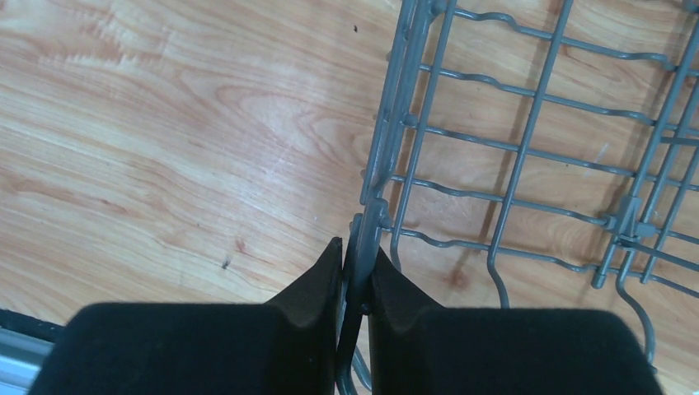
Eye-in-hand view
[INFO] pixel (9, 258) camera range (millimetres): 199
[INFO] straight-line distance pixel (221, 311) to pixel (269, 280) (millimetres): 183
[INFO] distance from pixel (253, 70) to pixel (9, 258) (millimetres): 176
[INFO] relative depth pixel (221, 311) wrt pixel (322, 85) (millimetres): -150
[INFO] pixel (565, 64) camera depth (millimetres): 187
